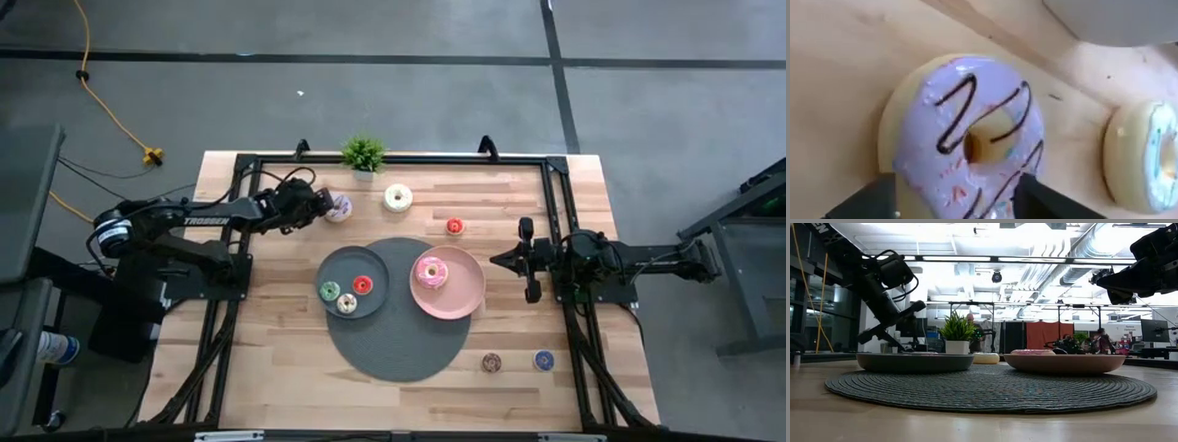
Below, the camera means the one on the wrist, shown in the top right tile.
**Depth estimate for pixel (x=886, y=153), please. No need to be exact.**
12 cm.

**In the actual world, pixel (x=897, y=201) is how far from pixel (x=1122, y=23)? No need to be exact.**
17 cm.

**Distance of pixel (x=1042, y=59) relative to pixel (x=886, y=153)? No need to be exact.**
11 cm.

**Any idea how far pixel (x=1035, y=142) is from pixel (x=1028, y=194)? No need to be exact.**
7 cm.

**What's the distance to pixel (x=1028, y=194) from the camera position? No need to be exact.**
9 cm.

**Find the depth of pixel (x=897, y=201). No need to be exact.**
13 cm.

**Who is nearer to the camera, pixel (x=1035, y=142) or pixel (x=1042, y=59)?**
Pixel (x=1035, y=142).

